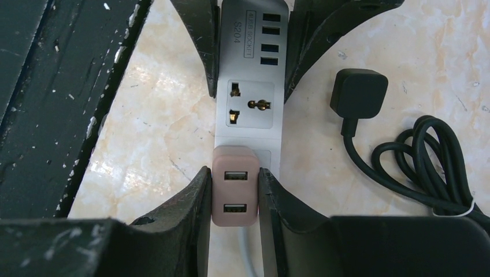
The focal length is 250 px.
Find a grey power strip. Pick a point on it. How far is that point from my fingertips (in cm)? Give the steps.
Where the fingertips would meet: pixel (238, 174), depth ~ 14.9 cm
Grey power strip: pixel (254, 18), depth ~ 17.8 cm
Forward = object depth - fingertip depth = 17.8 - 14.9 = 2.9 cm
Right of the fingertips ~ 1.1 cm
Down from the fingertips ~ -10.7 cm
Straight-line distance = sqrt(forward**2 + right**2 + down**2) = sqrt(2.9**2 + 1.1**2 + (-10.7)**2) = 11.1 cm
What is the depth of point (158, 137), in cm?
20.8
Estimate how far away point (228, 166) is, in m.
0.13
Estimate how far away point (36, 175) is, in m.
0.20
